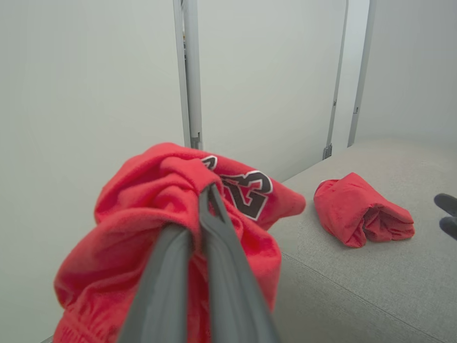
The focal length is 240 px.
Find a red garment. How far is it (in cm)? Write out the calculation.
Pixel: (359, 216)
Endpoints: (342, 242), (378, 193)
Apparent size = √((378 − 342)² + (242 − 193)²) = 61 px
Real size ≈ 11.3 cm
Distance = focal length × real size / apparent size = 240 × 11.3 / 61 = 44.5 cm
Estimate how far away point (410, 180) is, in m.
0.685
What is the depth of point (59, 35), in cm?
47.4
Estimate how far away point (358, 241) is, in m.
0.457
